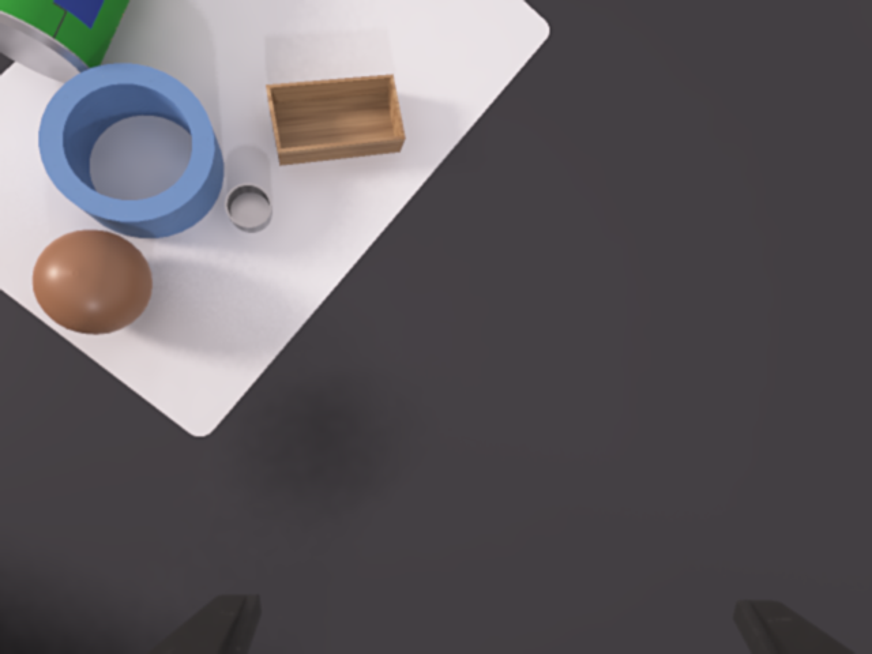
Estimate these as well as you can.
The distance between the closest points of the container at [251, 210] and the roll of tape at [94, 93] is 0.9 cm.
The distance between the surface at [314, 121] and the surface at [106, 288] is 19.2 cm.
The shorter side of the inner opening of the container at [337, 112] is 4.4 cm.
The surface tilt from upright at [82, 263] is 78°.
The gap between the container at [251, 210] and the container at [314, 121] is 2.6 cm.
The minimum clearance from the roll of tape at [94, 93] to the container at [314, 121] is 3.9 cm.
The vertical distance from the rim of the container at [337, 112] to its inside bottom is 2.5 cm.
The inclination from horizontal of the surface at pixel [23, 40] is 90°.
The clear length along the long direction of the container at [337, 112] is 8.7 cm.
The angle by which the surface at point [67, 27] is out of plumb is 42°.
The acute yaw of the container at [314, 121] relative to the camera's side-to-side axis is 11°.
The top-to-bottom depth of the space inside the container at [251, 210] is 1.6 cm.
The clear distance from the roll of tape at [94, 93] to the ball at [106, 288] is 0.6 cm.
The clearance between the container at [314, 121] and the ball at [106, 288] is 11.3 cm.
